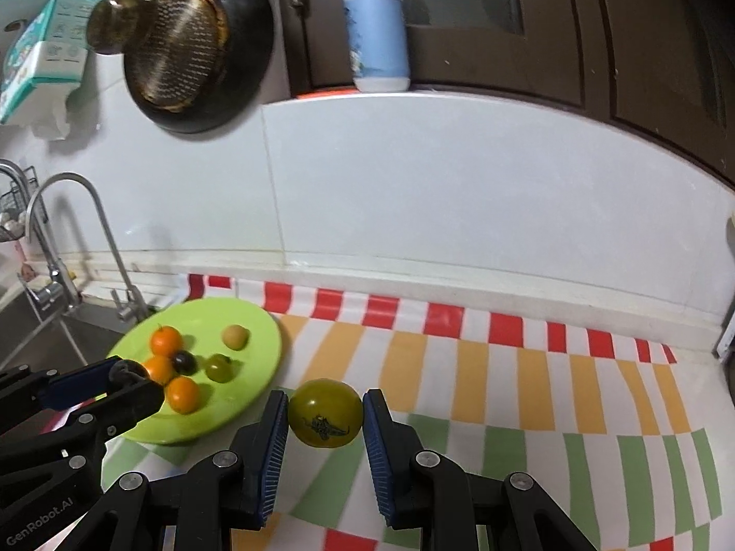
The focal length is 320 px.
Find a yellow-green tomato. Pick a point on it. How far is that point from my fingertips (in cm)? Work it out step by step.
Where the fingertips would meet: at (327, 401), depth ≈ 12.9 cm
Yellow-green tomato: at (324, 409), depth ≈ 11.2 cm
Forward = object depth - fingertip depth = 11.2 - 12.9 = -1.7 cm
Right of the fingertips ≈ -0.1 cm
Down from the fingertips ≈ -0.2 cm
Total distance = √(forward² + right² + down²) = √((-1.7)² + (-0.1)² + (-0.2)²) = 1.7 cm
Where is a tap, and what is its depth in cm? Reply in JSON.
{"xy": [134, 308], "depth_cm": 41.2}
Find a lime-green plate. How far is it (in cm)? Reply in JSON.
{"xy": [200, 320], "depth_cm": 38.1}
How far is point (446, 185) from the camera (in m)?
0.29
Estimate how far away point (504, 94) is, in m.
0.25
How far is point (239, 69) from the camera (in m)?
0.24
